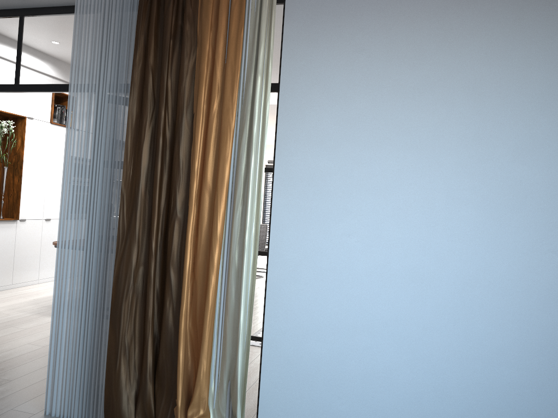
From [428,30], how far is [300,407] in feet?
7.02

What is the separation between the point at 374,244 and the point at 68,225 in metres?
1.88

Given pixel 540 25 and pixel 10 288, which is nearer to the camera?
pixel 540 25

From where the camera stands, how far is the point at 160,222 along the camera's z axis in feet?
9.23

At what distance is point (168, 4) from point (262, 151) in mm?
1023

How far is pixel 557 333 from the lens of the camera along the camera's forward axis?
2.33 m

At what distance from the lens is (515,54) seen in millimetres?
2419

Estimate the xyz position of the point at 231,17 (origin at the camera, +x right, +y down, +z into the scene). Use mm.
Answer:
(-270, -1015, 2740)

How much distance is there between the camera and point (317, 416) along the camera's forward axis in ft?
8.61

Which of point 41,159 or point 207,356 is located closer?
point 207,356

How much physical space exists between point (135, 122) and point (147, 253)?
76 centimetres

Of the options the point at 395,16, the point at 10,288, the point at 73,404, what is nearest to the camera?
the point at 395,16

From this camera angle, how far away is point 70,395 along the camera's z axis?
2.97 meters

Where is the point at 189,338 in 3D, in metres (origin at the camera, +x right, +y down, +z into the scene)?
(-0.50, 0.81, 2.74)

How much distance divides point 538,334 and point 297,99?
1718 millimetres

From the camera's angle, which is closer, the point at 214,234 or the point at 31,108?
the point at 214,234

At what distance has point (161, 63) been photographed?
9.30ft

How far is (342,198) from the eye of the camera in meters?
2.63

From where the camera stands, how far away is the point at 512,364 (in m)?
2.38

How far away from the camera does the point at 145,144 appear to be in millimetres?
2784

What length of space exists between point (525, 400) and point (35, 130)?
6.81 meters

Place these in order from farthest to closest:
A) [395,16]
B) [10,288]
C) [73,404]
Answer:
[10,288]
[73,404]
[395,16]

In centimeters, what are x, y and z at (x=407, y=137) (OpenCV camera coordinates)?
(68, -31, 255)
